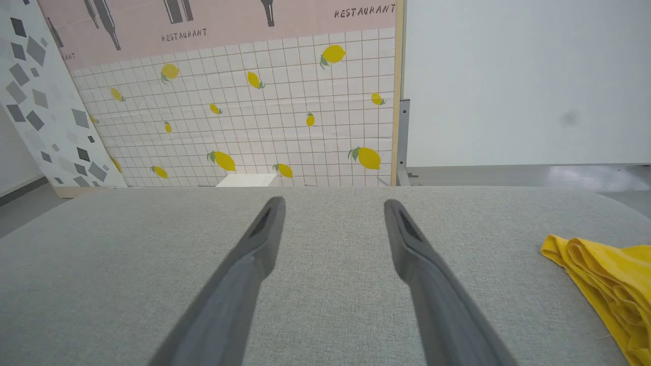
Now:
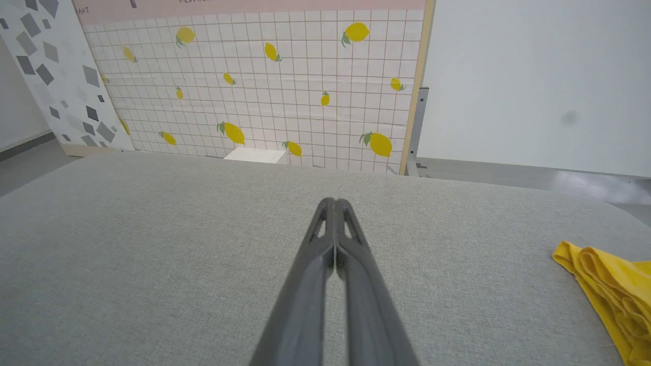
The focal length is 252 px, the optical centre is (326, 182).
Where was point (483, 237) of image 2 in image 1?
[470, 238]
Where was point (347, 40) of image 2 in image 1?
[325, 63]
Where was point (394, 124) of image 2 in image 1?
[380, 137]
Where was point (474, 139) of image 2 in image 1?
[460, 144]
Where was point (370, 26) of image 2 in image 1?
[345, 47]
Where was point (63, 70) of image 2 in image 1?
[53, 115]
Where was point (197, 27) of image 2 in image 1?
[181, 63]
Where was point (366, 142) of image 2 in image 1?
[355, 157]
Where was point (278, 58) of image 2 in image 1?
[261, 85]
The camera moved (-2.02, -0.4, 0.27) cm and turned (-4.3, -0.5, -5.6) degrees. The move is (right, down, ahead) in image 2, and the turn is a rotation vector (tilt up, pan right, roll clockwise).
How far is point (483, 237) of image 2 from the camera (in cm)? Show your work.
Match in image 1: (470, 238)
Lens distortion: small
With the camera's turn undone = (470, 238) rotated by (4.3, 0.5, 5.6) degrees = (465, 232)
Disparity in x = 465 − 483 = -18 px
Pixels from centre = 465 − 326 = 139 px
Depth = (focal length × move right − pixels from centre × move ahead) ÷ disparity = (252 × (-2.02) − 139 × 0.27) ÷ (-18) = (-509.04 − 37.53) ÷ (-18) = -546.57 ÷ (-18) = 30.4 cm
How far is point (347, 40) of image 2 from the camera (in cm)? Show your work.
Match in image 1: (325, 63)
Lens distortion: small
With the camera's turn undone = (325, 63) rotated by (4.3, 0.5, 5.6) degrees = (340, 40)
Disparity in x = 340 − 347 = -7 px, too small to triangulate
Estimated depth ≈ 76.3 cm
